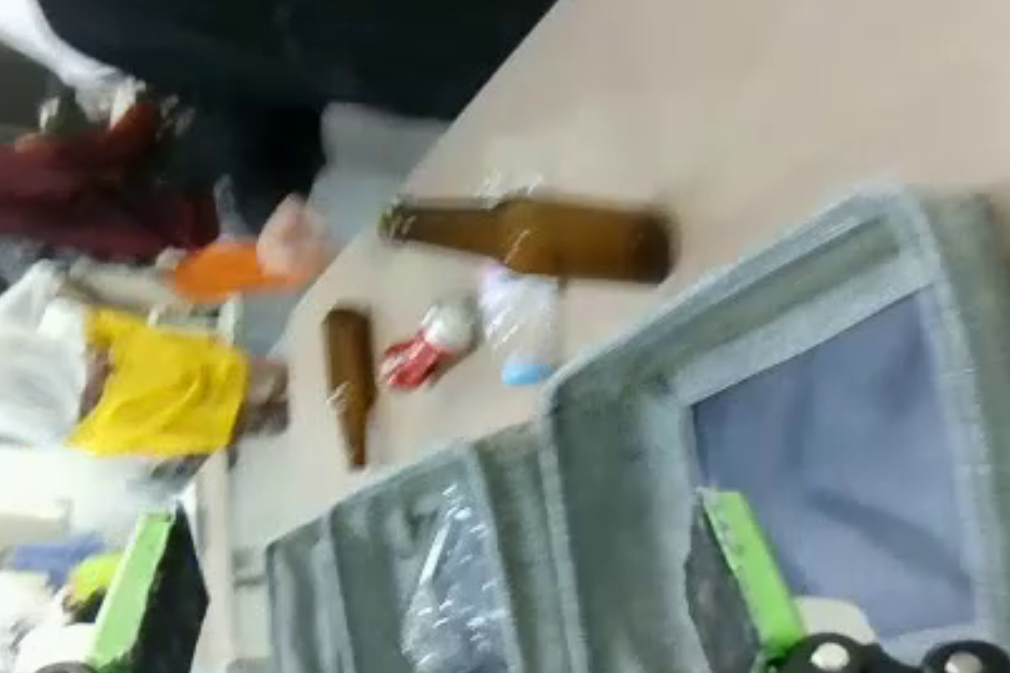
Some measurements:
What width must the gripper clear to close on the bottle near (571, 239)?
0.045 m.
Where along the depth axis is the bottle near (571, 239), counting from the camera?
0.546 m.
